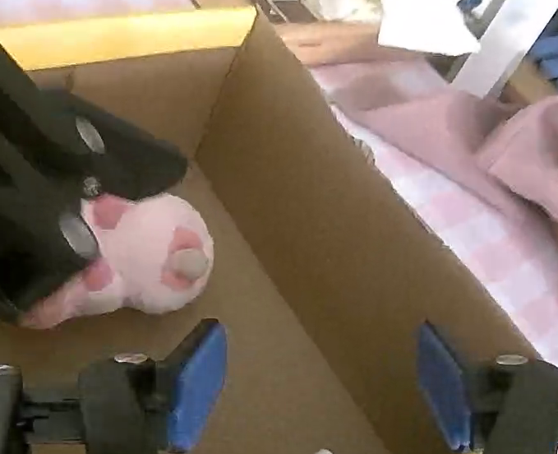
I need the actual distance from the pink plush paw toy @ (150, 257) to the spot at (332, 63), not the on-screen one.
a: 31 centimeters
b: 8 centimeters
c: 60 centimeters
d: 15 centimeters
a
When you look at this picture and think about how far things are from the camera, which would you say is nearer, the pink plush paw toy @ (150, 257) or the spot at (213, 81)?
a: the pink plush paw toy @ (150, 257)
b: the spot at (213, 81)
a
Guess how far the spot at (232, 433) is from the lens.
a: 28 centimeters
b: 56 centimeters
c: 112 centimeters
a
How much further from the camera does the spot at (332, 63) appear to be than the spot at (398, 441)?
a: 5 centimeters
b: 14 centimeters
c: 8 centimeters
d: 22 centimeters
d
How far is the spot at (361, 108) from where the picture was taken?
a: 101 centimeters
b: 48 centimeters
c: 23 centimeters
b
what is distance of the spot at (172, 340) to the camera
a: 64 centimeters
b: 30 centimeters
b
